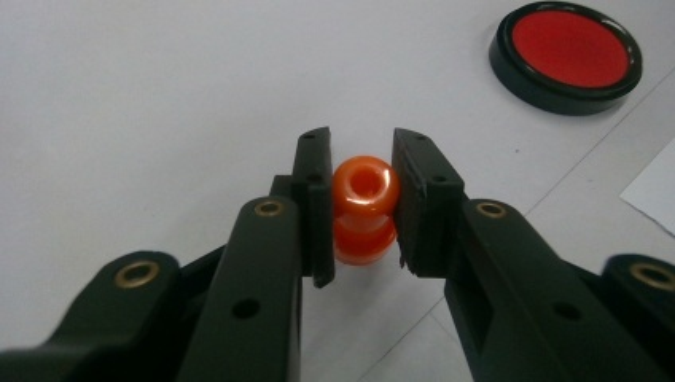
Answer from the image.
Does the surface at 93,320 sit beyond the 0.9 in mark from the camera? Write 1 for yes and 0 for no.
1

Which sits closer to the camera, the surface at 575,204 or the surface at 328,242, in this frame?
the surface at 328,242

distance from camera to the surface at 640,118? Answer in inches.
6.5 in

